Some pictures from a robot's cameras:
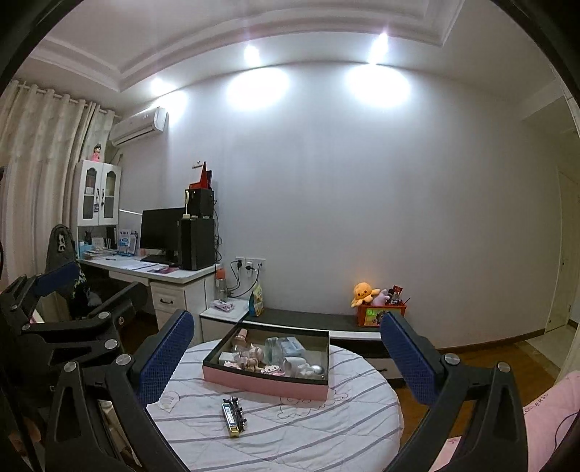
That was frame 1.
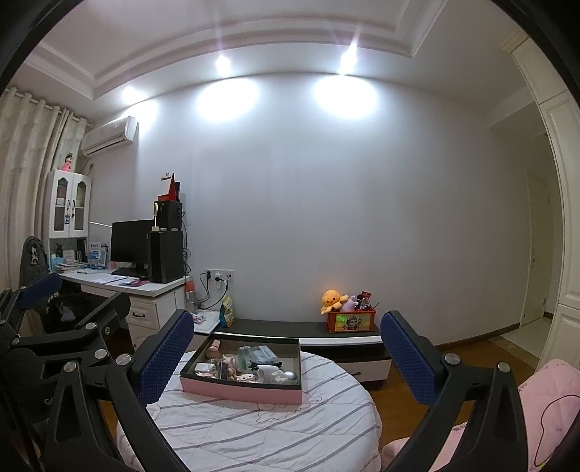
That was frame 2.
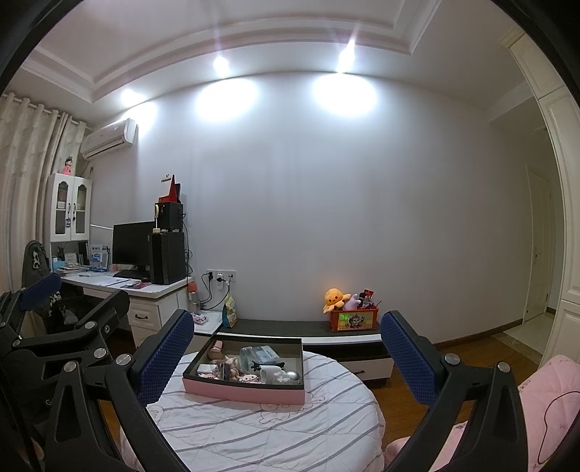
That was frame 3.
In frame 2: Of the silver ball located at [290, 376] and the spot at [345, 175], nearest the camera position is the silver ball located at [290, 376].
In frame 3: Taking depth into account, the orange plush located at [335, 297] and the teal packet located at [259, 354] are 1.0 m apart.
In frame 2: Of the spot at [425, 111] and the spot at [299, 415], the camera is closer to the spot at [299, 415].
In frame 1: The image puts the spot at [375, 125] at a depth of 1.4 m.
